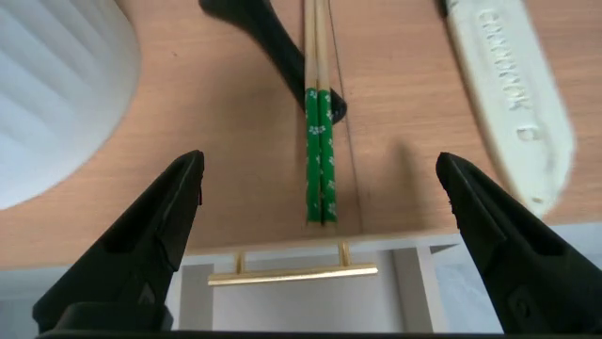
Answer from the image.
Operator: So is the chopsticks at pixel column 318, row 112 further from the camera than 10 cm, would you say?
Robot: yes
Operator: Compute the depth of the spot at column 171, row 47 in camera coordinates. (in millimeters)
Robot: About 202 mm from the camera.
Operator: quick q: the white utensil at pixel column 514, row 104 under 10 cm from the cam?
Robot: no
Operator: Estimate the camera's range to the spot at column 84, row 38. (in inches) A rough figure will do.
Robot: About 6 in.
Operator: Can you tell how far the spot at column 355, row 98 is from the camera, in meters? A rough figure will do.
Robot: The depth is 0.18 m.
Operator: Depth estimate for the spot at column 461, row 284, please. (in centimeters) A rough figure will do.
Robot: Approximately 89 cm.
